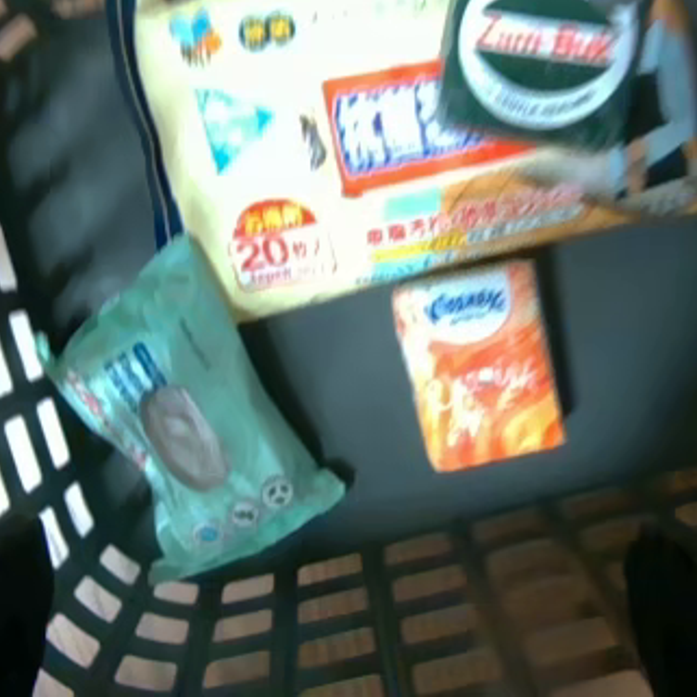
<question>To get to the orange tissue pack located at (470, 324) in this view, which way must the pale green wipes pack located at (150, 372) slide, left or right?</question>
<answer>Right.</answer>
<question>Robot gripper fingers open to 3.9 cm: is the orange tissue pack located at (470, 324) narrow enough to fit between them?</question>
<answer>Nope.</answer>
